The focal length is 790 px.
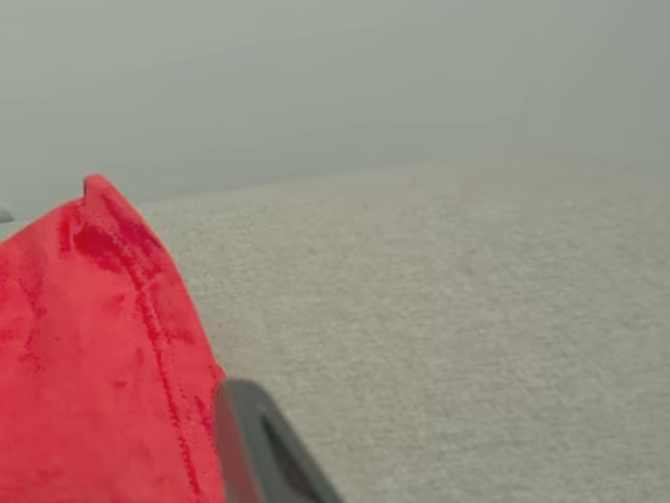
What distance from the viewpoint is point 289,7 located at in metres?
0.673

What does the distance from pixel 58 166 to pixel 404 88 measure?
0.988 feet

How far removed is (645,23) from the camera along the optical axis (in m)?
0.759

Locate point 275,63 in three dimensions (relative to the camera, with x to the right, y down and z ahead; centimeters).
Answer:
(-5.2, -15.6, 69.1)

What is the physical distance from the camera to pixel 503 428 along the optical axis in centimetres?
27.5

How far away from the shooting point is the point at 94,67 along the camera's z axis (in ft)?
2.132

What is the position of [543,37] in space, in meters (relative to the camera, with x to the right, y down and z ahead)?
(0.157, -0.170, 0.742)

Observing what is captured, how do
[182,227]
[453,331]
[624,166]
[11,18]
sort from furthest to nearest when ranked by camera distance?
[11,18] > [624,166] > [182,227] > [453,331]

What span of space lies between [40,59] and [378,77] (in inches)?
11.11

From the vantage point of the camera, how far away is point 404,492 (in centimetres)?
24.5

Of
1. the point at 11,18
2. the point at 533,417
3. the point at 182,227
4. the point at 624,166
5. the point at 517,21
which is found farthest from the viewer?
the point at 517,21

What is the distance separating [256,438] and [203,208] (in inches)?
13.41

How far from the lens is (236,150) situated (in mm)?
719

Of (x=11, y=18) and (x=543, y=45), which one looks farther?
(x=543, y=45)

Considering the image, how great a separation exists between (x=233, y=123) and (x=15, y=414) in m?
0.516

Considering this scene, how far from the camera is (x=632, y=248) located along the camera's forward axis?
1.287ft

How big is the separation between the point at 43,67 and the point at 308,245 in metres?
0.374

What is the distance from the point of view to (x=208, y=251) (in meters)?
0.371

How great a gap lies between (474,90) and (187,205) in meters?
0.383

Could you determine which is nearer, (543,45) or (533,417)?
(533,417)

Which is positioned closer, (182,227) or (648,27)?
(182,227)

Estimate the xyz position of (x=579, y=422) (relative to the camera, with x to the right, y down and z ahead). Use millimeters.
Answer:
(75, 55, 281)

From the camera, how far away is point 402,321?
32.4 centimetres
